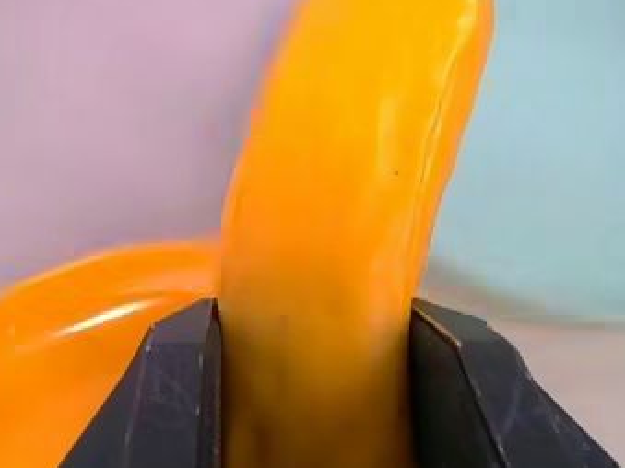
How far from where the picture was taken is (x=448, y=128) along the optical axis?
3.47 inches

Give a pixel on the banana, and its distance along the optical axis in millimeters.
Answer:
[353, 212], 81 millimeters

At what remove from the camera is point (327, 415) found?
7.8 cm

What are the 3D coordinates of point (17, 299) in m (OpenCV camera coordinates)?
(-0.087, 0.019, 0.208)

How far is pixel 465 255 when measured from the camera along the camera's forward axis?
0.23 metres

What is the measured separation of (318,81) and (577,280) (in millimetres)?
162

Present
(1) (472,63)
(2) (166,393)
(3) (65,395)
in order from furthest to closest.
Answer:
(3) (65,395) → (1) (472,63) → (2) (166,393)

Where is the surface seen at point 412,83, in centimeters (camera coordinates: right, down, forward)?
(1.1, -1.7, 8.5)

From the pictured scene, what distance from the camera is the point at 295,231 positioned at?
3.23 inches

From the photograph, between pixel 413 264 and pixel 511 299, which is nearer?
pixel 413 264

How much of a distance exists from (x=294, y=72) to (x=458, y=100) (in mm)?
20

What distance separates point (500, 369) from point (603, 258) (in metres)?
0.17

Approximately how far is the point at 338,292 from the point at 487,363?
0.056 feet

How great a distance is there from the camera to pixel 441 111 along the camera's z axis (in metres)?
0.09

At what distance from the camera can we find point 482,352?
0.243 ft

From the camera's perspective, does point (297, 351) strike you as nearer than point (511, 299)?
Yes

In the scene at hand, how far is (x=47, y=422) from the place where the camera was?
19.7 centimetres

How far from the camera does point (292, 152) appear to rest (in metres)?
0.09
